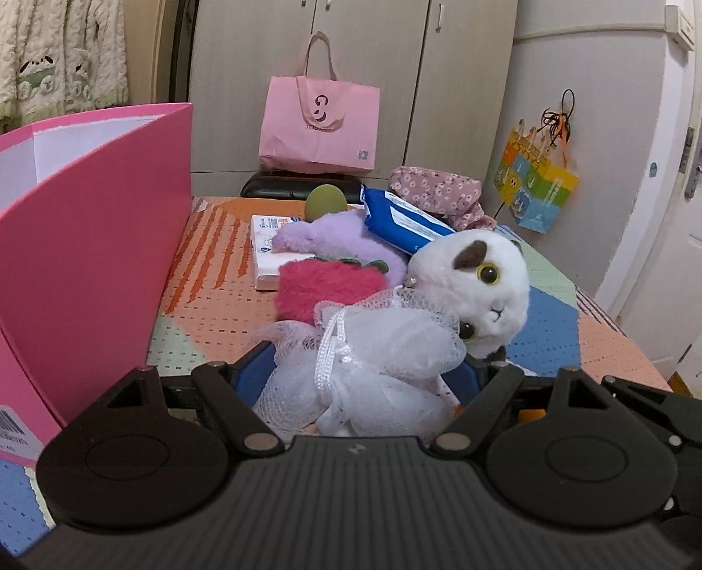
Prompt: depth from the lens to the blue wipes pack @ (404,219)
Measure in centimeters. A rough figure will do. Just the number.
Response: 23

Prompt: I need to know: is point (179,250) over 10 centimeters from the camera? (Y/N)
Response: Y.

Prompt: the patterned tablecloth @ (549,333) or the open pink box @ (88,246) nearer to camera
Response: open pink box

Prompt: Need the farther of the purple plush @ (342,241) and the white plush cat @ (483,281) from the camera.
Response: purple plush

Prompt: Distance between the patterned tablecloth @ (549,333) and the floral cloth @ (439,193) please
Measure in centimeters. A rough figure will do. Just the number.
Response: 15

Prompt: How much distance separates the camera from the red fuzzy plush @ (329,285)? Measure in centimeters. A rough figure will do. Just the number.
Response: 16

